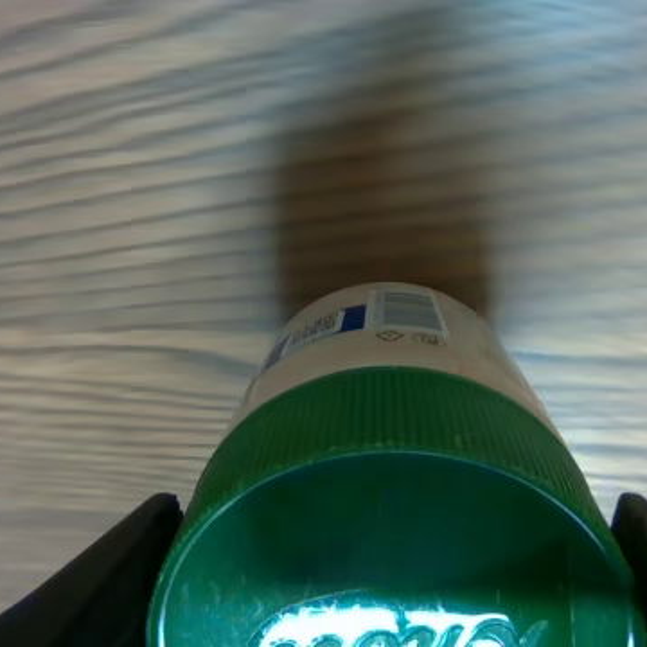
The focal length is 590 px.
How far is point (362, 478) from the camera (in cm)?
6.8
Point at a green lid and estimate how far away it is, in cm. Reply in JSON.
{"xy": [394, 523], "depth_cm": 6.9}
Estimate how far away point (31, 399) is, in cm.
19.4
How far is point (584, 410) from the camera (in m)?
0.174
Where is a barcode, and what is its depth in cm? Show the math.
Position in the image: (407, 306)
Edges: (381, 307), (436, 313)
Apparent size = √((436 - 381)² + (313 - 307)²) = 55 px
True size ≈ 1.2 cm
Depth = focal length · true size / apparent size = 590 · 1.2 / 55 = 12.9 cm
